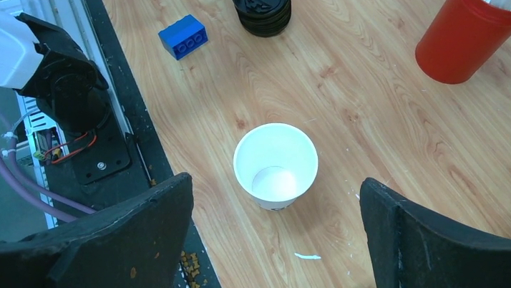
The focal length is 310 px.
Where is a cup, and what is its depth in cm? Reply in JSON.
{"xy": [473, 26], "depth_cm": 41.1}
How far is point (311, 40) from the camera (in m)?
0.54
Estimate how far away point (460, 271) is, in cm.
6.1
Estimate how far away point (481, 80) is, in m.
0.52
